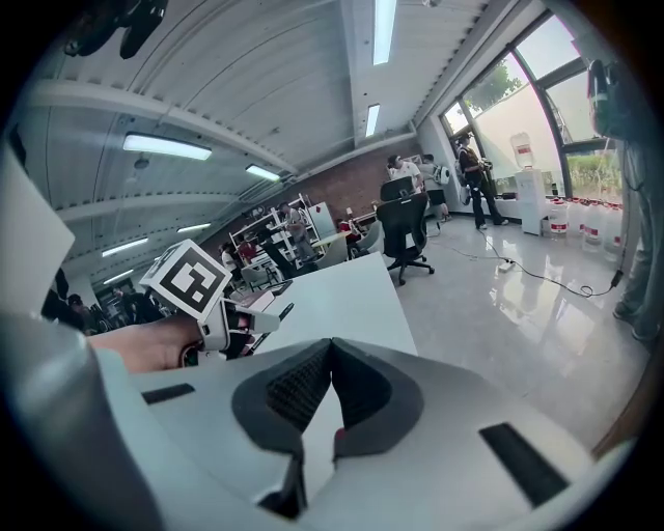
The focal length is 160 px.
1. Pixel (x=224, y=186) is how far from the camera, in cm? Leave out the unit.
319.9
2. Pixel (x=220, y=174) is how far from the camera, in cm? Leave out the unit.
267.8
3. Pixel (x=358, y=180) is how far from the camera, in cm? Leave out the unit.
416.9
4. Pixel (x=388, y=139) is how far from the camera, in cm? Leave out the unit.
351.0
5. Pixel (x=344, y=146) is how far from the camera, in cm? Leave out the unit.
378.6
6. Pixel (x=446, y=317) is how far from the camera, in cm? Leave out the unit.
101.7
